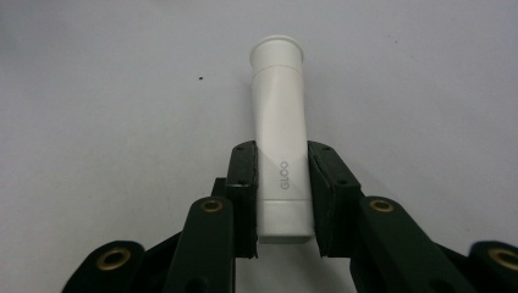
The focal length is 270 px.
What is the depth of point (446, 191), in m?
0.116
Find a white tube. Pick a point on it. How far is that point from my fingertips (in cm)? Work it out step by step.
Where the fingertips would meet: pixel (279, 161), depth ≈ 11.2 cm
White tube: pixel (285, 210), depth ≈ 7.7 cm
Ahead = object depth - fingertip depth = 7.7 - 11.2 = -3.5 cm
Right of the fingertips ≈ -0.1 cm
Down from the fingertips ≈ 1.2 cm
Total distance = sqrt(ahead^2 + right^2 + down^2) = sqrt((-3.5)^2 + (-0.1)^2 + 1.2^2) = 3.7 cm
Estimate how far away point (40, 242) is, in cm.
11.0
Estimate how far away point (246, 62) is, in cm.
15.8
